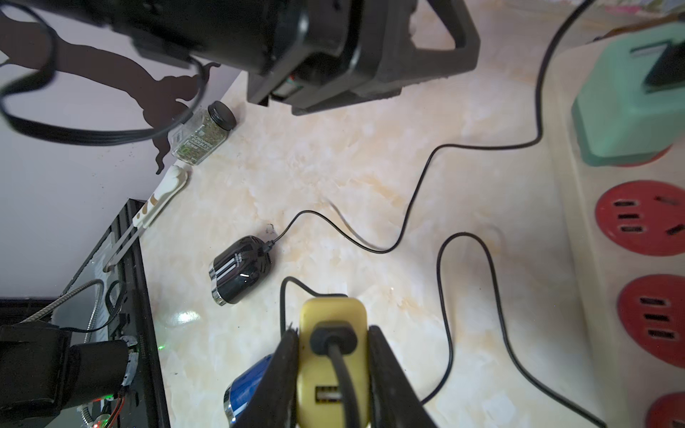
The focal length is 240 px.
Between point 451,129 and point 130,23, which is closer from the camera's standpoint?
point 130,23

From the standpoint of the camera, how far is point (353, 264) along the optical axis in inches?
8.87

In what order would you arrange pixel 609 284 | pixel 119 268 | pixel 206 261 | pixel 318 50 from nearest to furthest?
pixel 318 50, pixel 609 284, pixel 206 261, pixel 119 268

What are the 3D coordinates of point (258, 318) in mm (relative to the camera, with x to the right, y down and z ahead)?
(-81, 113, 259)

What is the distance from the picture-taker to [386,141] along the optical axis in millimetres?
247

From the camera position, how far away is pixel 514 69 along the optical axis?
20.7cm

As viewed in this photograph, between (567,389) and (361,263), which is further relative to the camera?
(361,263)

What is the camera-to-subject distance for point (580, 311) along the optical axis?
0.479 feet

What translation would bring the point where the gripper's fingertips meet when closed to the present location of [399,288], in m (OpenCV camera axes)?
(0.054, 0.013, 0.104)

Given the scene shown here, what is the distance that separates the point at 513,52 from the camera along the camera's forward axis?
0.693 ft

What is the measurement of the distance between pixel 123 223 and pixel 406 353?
0.572 m

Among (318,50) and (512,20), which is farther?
(512,20)

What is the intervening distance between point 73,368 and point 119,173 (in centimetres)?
34.1

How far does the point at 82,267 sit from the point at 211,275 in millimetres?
494

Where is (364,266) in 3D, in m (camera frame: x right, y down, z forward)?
(0.028, 0.051, 0.219)

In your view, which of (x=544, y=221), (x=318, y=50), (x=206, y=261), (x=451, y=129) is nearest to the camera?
(x=318, y=50)

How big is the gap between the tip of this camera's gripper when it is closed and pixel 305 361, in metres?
0.018

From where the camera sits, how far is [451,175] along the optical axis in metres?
0.206

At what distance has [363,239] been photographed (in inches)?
8.96

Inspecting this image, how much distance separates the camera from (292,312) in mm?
242

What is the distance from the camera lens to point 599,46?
158 millimetres

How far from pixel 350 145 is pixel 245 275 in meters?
0.172

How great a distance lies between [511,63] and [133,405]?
1.756ft

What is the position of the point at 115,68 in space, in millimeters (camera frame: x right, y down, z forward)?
(-359, -210, 393)

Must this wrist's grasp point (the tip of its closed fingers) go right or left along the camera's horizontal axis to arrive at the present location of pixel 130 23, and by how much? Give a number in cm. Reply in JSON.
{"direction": "left", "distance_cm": 6.6}

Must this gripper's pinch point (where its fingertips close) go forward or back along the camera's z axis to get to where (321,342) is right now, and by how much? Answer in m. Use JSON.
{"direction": "back", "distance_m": 0.017}

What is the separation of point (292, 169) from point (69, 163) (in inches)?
17.23
